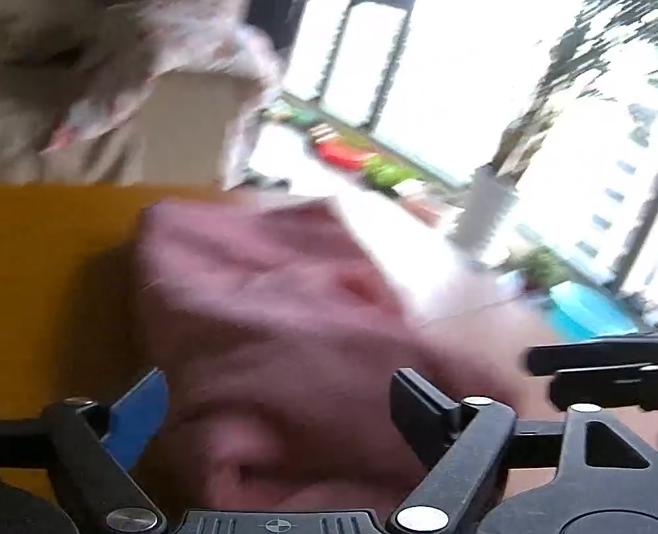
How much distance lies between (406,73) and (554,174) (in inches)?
50.46

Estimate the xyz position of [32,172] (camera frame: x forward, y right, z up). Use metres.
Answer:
(0.801, -0.555, 0.180)

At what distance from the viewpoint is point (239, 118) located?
3.391 feet

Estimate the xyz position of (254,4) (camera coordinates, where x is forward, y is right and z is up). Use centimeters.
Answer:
(132.6, -20.9, 78.8)

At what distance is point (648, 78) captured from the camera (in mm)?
1733

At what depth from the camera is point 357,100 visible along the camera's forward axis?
3.421m

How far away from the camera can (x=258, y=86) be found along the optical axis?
39.78 inches

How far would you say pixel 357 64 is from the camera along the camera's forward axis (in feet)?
11.105

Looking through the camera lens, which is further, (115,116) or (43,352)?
(115,116)

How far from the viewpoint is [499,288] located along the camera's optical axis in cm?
56.8

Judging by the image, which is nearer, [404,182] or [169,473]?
[169,473]

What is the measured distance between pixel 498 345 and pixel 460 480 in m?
0.390

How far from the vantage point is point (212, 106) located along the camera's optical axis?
971mm

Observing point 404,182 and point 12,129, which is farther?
point 404,182

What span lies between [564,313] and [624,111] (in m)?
0.963

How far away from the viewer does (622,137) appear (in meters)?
1.902

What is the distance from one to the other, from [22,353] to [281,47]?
4.931 ft
